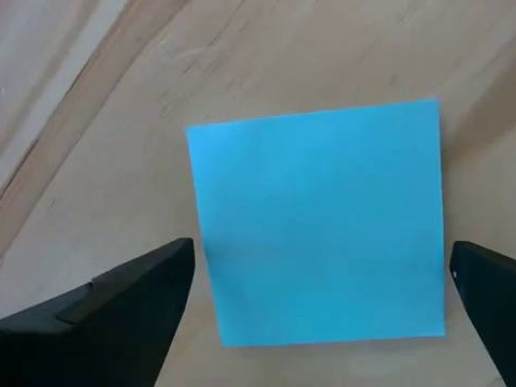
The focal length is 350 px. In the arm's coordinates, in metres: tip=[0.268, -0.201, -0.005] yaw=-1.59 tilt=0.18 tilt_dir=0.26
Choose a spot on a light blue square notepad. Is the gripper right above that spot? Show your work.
Light blue square notepad: at (316, 182)
Where the gripper would land: (331, 257)
Gap right in the image ≈ -0.005 m
Gap up in the image ≈ 0.025 m
Image right, in the arm's axes = (cos(yaw), sin(yaw)) = (cos(-1.59), sin(-1.59)) = (-0.019, -1.000)
Image up, in the arm's axes = (-sin(yaw), cos(yaw)) = (1.000, -0.019)
Move = gap right × image right + gap up × image up = -0.005 × (-0.019, -1.000) + 0.025 × (1.000, -0.019) = (0.025, 0.005) m
New position = tip + move = (0.268, -0.201) + (0.025, 0.005) = (0.293, -0.196) m
Distance to move = √(0.025² + 0.005²) = 0.025 m
Lined up (within 0.02 m)? 0.025 ≥ 0.02, so no
